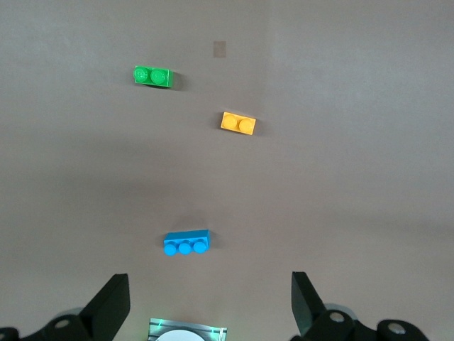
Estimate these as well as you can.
Q: If the photo were a map with north at the top, would the green two-stud brick at (153, 75) be north of the blue three-stud brick at (186, 243)? Format: JSON
A: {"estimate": "yes"}
Q: Mirror this picture across its vertical midline: is the green two-stud brick at (153, 75) now left or right of centre? Format: JSON
A: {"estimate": "right"}
Q: Seen from the camera, is the motion left or right when the hand shifts sideways from where the green two-stud brick at (153, 75) is to where the yellow block at (238, 123) is? Format: JSON
A: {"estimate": "right"}
